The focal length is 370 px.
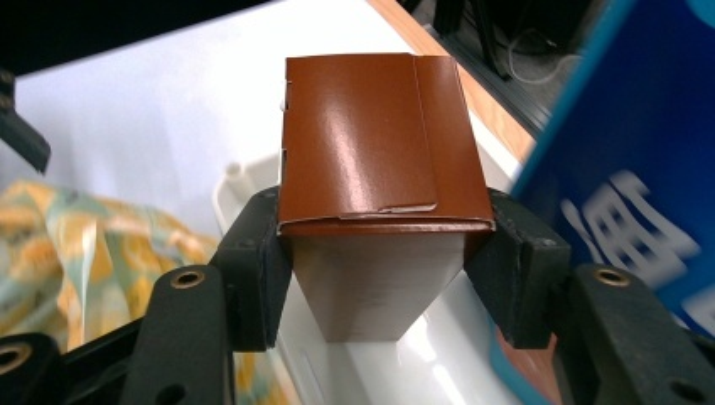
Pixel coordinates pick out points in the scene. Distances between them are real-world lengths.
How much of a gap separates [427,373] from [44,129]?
43.3cm

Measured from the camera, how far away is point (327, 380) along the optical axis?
237mm

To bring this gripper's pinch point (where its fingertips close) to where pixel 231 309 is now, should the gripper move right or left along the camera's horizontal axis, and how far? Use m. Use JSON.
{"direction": "left", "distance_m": 0.034}

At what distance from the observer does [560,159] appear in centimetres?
14.4

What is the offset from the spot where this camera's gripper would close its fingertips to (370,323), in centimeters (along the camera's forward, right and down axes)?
(8.1, -0.2, 5.7)

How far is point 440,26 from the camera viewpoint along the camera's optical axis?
1.402m

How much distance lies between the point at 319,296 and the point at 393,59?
88mm

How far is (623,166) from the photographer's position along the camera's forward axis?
11.9 cm

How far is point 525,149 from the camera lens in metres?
0.353

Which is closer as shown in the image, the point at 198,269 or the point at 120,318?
the point at 198,269

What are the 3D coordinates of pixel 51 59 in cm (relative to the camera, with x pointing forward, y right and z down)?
(45.9, -38.5, -17.9)

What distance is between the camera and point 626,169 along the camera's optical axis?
4.66 inches

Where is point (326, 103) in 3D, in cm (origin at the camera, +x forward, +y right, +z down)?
(9.3, -0.8, -2.5)

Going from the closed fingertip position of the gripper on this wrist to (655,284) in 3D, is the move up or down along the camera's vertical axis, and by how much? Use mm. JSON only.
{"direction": "down", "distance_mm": 20}

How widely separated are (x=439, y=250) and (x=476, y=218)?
0.013 metres

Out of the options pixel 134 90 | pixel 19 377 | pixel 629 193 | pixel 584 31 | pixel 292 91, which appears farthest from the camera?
pixel 584 31

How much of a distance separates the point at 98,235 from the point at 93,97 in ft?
1.008

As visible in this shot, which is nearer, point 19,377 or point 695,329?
point 19,377

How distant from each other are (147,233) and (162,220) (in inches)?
0.75

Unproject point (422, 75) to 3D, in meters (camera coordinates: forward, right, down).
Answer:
(0.099, 0.018, -0.034)

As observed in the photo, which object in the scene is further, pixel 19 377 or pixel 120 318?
pixel 120 318

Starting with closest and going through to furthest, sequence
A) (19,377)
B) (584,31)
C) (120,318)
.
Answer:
(19,377) < (120,318) < (584,31)

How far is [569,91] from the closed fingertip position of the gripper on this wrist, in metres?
0.083

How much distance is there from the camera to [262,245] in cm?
7.3

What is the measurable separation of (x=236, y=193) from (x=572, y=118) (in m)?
0.238

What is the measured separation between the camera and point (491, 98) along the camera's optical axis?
386 millimetres

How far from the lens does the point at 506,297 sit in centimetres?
8.0
